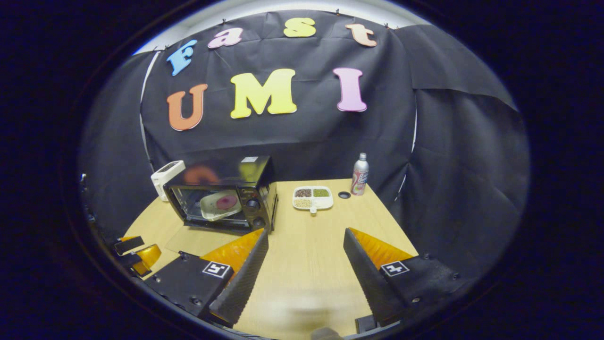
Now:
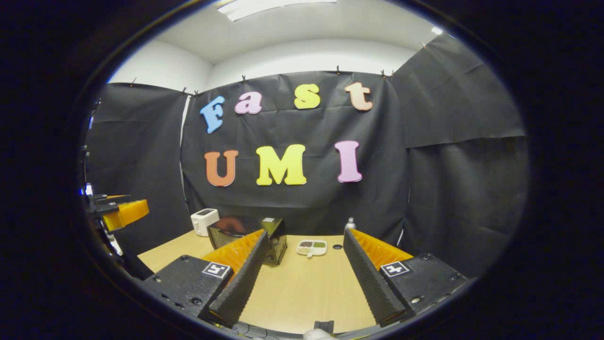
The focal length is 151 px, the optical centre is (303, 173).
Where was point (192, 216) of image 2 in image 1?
[153, 176]
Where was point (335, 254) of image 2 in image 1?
[345, 207]
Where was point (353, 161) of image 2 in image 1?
[356, 89]
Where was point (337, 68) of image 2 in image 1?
[336, 10]
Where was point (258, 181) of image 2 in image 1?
[233, 114]
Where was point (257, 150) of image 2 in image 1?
[233, 79]
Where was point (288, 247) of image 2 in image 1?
[280, 199]
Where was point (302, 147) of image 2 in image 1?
[291, 71]
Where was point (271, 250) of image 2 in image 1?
[260, 210]
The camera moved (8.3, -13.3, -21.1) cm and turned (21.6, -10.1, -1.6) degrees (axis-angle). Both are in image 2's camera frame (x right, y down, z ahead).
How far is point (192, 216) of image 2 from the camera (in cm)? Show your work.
Same point in image 1: (153, 176)
Lens distortion: too large to triangulate
Estimated depth ≈ 73.6 cm
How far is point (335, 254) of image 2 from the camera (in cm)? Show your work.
Same point in image 1: (345, 207)
Lens distortion: too large to triangulate
Estimated depth ≈ 63.5 cm
